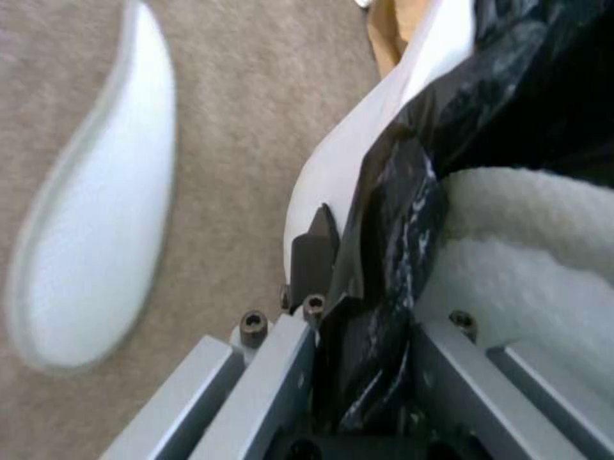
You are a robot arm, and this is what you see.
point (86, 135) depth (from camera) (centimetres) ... 21
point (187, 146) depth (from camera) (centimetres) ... 34
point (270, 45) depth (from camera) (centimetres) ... 43
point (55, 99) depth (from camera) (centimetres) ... 29
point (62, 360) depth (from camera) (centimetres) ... 20
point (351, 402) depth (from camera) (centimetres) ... 8
